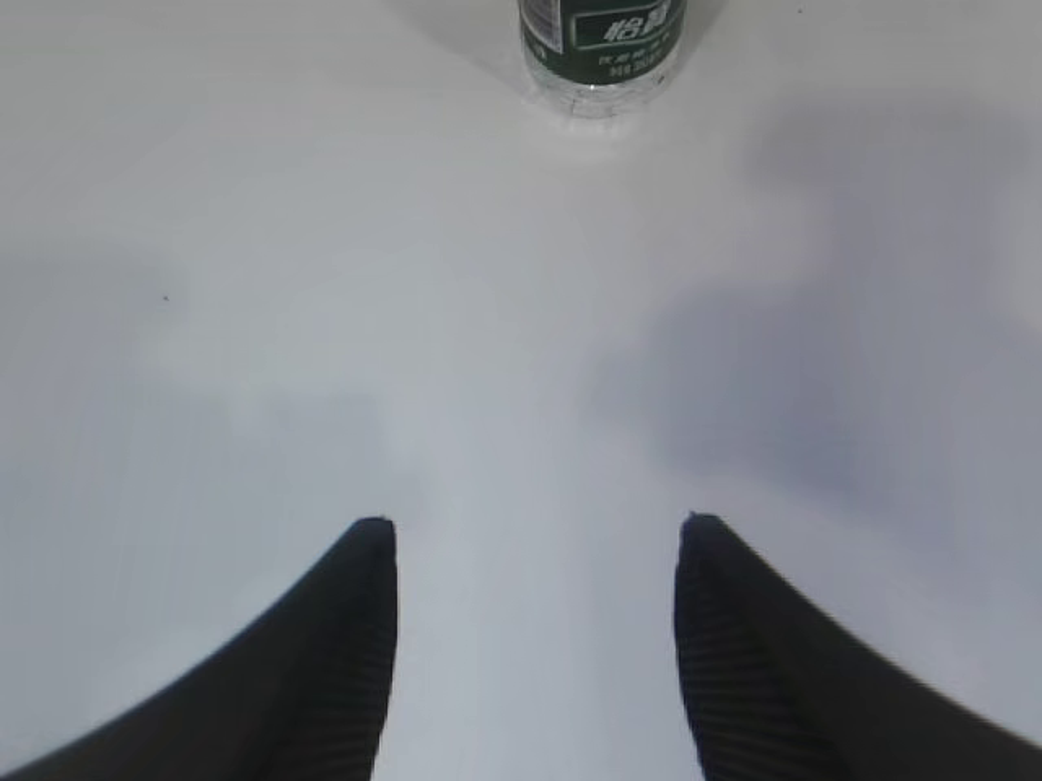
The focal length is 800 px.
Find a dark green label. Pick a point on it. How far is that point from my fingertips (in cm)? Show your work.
Where the fingertips would meet: pixel (536, 574), depth ≈ 12.0 cm
Dark green label: pixel (595, 41), depth ≈ 26.4 cm
Forward = object depth − fingertip depth = 26.4 − 12.0 = 14.4 cm
Right of the fingertips ≈ 2.2 cm
Down from the fingertips ≈ -13.8 cm
Straight-line distance = √(forward² + right² + down²) = √(14.4² + 2.2² + (-13.8)²) = 20.1 cm
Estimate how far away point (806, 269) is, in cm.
29.6
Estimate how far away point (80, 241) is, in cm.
32.0
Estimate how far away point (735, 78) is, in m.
0.32
